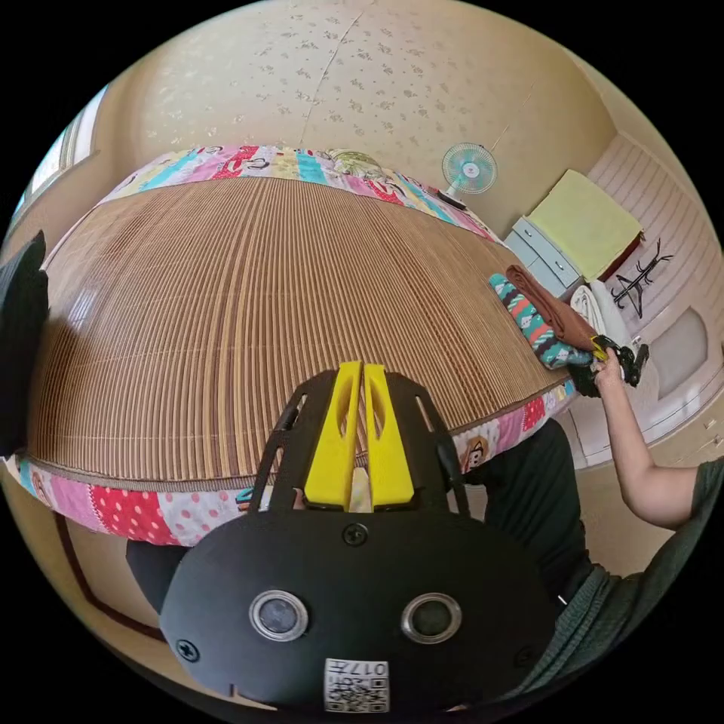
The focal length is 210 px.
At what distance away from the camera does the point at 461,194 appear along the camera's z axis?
1.197 m

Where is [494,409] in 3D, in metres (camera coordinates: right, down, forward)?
(0.238, 0.073, 0.343)

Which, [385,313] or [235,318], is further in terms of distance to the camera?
[385,313]

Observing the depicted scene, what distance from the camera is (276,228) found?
1.268 ft

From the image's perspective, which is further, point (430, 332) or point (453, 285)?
point (453, 285)

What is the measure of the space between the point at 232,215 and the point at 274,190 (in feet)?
0.771

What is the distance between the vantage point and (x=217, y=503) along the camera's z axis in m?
0.156

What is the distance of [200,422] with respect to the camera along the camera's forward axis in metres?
0.182

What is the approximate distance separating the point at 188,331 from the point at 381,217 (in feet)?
2.247

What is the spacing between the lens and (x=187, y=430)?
0.567 feet

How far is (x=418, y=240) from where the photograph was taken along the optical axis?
1.989 ft

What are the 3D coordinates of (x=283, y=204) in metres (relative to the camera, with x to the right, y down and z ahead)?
(-0.224, -0.461, 0.458)

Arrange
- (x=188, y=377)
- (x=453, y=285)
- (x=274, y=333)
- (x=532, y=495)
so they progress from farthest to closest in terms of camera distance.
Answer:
(x=453, y=285)
(x=532, y=495)
(x=274, y=333)
(x=188, y=377)

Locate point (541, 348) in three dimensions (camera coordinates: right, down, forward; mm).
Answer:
(549, -68, 518)

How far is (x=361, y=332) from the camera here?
1.043 feet

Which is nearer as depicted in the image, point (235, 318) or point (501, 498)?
point (235, 318)

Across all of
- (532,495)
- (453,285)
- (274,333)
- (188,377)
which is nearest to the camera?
(188,377)

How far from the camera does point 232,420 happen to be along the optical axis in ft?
0.644

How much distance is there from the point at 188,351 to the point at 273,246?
265mm

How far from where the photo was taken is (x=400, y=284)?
43.1 centimetres

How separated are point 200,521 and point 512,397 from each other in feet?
1.782

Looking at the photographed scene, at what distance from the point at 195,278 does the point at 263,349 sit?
0.628ft

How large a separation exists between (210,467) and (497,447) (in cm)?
43.8
